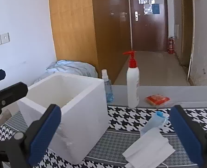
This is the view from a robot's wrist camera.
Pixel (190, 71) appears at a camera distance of 1.97 meters.
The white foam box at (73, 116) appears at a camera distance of 0.27 meters.
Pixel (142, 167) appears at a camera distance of 0.27 meters.
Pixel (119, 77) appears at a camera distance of 2.50 meters.
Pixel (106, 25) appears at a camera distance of 1.77 meters.
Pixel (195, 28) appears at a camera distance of 1.60 meters.
